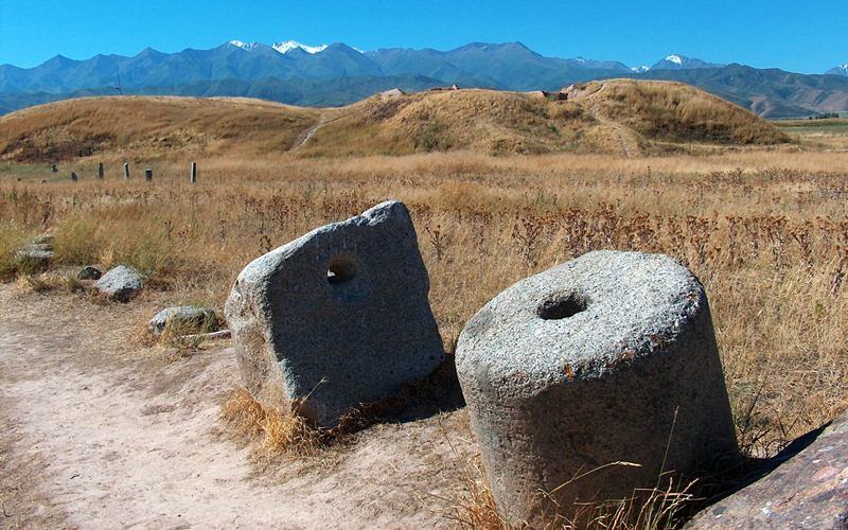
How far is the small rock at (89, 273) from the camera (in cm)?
925.8
